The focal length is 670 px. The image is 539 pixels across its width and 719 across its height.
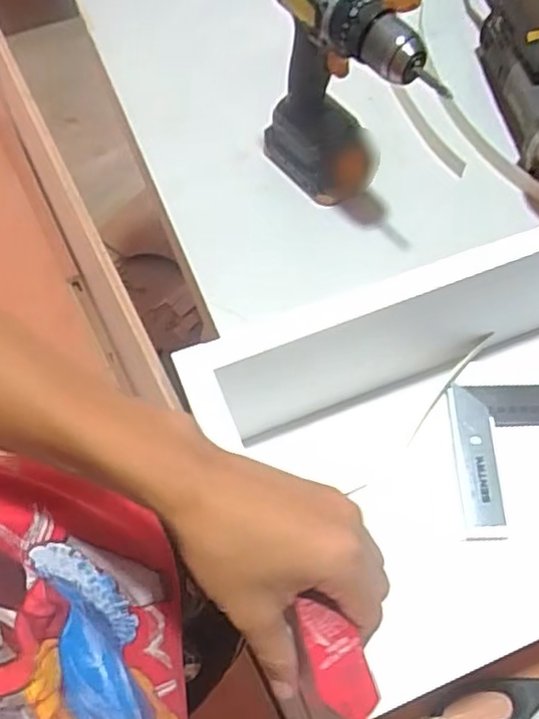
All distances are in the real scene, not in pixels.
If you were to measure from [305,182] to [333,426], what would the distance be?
308 mm

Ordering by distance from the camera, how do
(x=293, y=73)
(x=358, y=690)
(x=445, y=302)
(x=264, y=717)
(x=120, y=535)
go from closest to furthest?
(x=358, y=690) < (x=120, y=535) < (x=445, y=302) < (x=293, y=73) < (x=264, y=717)

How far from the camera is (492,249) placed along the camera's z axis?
1.593ft

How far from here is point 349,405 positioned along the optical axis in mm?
588

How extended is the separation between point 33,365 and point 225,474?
10.5 centimetres

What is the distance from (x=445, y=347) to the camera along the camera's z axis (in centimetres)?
58.1

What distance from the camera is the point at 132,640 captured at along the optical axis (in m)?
0.42

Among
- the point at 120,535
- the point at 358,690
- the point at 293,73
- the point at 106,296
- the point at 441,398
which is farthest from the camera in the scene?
the point at 106,296

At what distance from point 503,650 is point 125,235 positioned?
4.818ft

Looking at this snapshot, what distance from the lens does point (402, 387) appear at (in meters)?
0.59

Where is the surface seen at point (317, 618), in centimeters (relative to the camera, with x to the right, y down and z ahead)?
(2.5, 13.4, 33.6)

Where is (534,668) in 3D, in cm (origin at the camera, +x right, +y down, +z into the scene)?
(20.6, 24.0, 49.3)

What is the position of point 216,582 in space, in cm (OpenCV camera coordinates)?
(-2.7, 11.2, 32.8)

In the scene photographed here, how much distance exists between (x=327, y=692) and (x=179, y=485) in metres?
0.12

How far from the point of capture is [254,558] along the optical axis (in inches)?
12.67

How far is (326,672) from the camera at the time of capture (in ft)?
1.01

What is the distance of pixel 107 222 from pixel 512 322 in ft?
4.59

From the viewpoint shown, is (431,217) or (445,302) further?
(431,217)

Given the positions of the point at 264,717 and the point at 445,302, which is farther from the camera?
the point at 264,717

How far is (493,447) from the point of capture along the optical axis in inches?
22.06

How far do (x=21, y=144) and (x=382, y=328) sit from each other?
1268 mm

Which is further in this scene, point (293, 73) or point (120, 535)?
point (293, 73)

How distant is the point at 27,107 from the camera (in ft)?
4.71
